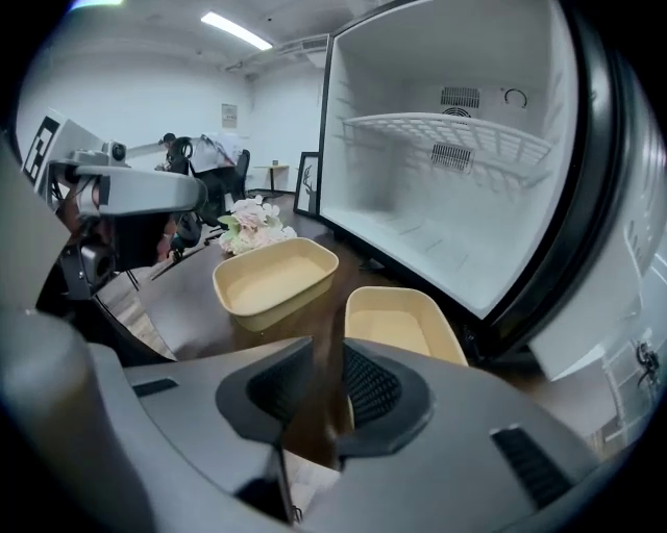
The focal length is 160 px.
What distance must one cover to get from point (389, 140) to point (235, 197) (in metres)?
1.434

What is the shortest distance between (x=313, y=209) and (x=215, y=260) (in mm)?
319

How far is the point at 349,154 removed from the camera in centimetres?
32.7

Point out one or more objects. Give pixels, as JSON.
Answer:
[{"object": "wire shelf", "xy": [448, 129]}]

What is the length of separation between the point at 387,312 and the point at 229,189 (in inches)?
62.94

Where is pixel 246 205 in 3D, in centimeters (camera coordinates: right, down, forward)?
(-16.0, -10.8, 27.1)

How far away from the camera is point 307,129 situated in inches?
107.69

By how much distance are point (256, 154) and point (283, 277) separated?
4.450m

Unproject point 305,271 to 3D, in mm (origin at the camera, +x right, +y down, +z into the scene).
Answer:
(-42, 15, 268)

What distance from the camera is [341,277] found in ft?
0.892

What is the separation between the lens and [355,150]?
32.8cm

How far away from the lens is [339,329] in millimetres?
189

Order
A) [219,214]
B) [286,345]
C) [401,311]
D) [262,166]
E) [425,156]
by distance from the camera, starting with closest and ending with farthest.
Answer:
[286,345] < [401,311] < [425,156] < [219,214] < [262,166]

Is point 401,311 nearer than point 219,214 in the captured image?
Yes

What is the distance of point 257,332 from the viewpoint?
0.567 feet

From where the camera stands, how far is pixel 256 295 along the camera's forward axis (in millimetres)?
215

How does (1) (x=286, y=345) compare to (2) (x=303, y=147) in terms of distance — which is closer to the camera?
(1) (x=286, y=345)

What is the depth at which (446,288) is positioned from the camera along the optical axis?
7.29 inches
